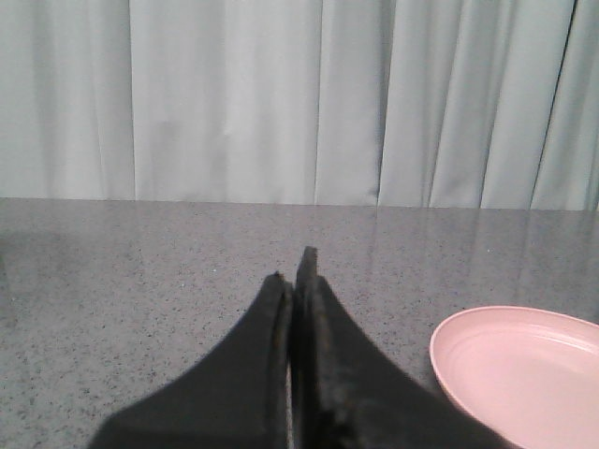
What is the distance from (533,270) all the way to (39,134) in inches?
30.74

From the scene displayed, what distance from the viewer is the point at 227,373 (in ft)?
0.221

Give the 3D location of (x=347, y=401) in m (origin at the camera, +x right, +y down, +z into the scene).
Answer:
(0.006, 0.026, 0.061)

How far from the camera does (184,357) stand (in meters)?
0.396

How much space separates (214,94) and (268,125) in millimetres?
101

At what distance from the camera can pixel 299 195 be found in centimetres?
82.4

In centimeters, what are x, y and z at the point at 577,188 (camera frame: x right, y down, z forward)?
(51.0, -2.8, 85.4)

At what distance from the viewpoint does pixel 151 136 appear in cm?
77.2

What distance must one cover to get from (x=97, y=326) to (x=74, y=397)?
9.5cm

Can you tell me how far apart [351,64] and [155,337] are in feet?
1.730

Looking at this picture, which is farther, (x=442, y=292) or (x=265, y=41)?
(x=265, y=41)

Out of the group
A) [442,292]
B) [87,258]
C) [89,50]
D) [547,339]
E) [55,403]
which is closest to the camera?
[55,403]

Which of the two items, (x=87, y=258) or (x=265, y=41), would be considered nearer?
(x=87, y=258)

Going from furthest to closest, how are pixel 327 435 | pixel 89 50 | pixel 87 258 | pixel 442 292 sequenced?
pixel 89 50
pixel 87 258
pixel 442 292
pixel 327 435

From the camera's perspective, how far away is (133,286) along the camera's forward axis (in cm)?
51.3

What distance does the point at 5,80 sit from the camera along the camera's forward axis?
2.421ft

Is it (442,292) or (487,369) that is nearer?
(487,369)

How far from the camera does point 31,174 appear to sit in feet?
2.597

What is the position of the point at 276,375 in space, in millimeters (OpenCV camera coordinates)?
(-4, 27, 73)

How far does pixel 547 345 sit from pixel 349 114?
0.476 metres

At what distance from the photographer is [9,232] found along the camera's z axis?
651 millimetres

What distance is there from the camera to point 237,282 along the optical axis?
530 mm

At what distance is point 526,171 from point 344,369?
864 millimetres
